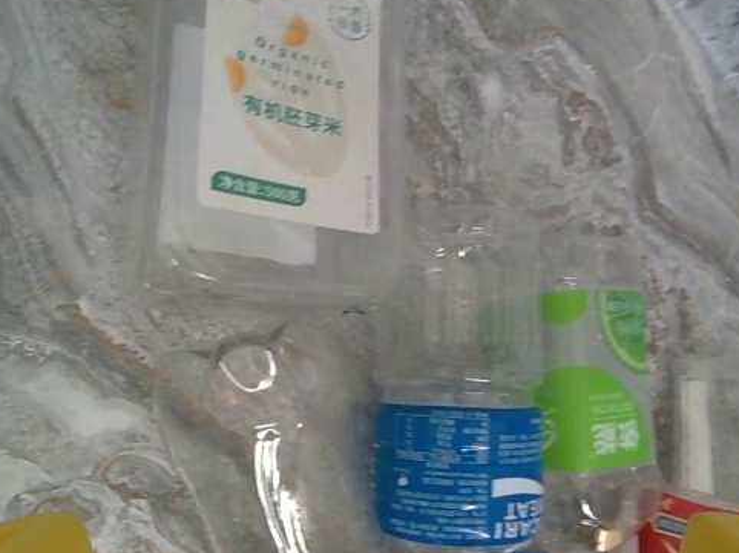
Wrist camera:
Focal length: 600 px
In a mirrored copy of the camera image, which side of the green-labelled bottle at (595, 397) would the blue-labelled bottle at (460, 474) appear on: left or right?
right
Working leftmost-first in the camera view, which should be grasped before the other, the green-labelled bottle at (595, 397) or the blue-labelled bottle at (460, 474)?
the blue-labelled bottle
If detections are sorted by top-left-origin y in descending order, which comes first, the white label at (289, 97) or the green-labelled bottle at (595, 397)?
the green-labelled bottle
